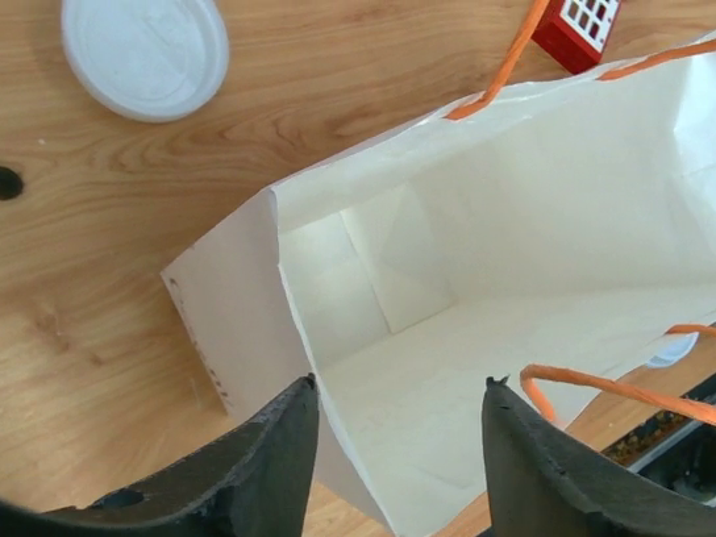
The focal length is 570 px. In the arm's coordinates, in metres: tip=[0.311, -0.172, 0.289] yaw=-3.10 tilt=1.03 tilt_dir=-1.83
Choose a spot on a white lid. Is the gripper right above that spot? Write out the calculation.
White lid: pixel (145, 45)
Going straight down, the gripper lands at: (223, 367)
Offset right in the image ≈ -0.060 m
Offset up in the image ≈ 0.195 m
Image right, in the arm's axes = (cos(yaw), sin(yaw)) = (cos(-3.10), sin(-3.10)) = (-0.999, -0.042)
Image up, in the arm's axes = (-sin(yaw), cos(yaw)) = (0.042, -0.999)
Move = offset right * image right + offset up * image up = -0.060 * (-0.999, -0.042) + 0.195 * (0.042, -0.999) = (0.068, -0.192) m
Goal = tip + move = (0.311, -0.172) + (0.068, -0.192) = (0.379, -0.364) m
Length of the move = sqrt(0.068^2 + (-0.192)^2) = 0.204 m
Lined up (within 0.02 m)? 0.204 >= 0.02, so no
